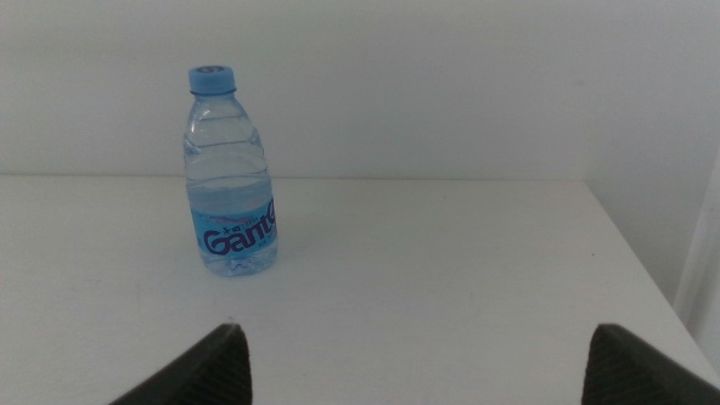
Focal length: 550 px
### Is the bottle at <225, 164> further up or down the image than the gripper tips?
Up.

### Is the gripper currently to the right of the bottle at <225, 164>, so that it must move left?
Yes.

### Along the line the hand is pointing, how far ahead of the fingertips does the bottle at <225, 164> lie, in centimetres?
About 31 cm.

